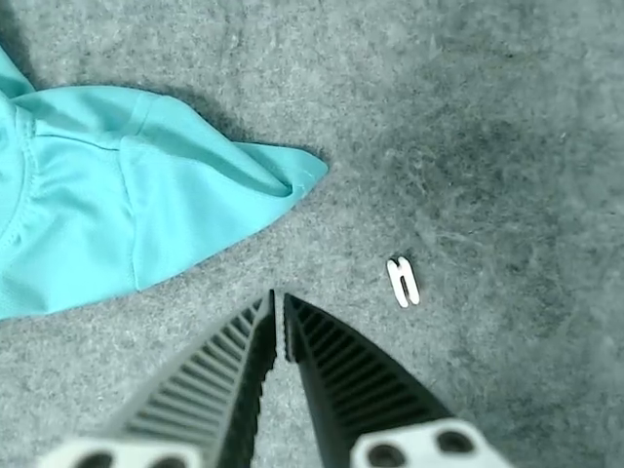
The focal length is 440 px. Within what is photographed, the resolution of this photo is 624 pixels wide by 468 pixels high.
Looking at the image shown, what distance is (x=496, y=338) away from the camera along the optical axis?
0.630ft

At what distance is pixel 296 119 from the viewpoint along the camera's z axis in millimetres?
192

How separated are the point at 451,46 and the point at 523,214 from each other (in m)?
0.076

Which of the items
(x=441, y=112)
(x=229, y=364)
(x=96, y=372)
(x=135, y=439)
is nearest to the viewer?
(x=135, y=439)

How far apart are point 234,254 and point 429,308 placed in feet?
0.296

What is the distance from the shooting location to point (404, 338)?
19.6cm

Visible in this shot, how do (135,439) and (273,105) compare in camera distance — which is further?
(273,105)

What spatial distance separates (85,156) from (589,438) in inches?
9.83

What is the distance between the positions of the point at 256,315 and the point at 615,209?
0.158m

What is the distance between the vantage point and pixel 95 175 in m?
0.189

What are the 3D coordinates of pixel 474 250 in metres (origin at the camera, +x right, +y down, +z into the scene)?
(0.071, 0.006, 0.189)

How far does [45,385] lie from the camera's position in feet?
0.710

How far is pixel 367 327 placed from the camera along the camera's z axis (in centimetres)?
19.7

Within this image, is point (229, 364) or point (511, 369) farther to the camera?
point (511, 369)

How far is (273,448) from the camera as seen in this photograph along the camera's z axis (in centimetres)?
20.6

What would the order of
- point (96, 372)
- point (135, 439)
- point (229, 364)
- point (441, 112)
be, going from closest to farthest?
point (135, 439), point (229, 364), point (441, 112), point (96, 372)

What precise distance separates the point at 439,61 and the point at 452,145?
1.38 inches

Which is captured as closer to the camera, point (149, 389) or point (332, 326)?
point (149, 389)

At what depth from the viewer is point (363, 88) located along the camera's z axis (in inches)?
7.42

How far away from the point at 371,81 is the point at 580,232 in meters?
0.108

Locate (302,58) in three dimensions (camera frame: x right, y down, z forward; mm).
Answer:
(-3, -76, 190)

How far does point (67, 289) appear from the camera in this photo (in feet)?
0.654

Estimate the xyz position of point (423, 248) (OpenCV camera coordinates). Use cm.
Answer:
(5.0, 0.6, 19.2)
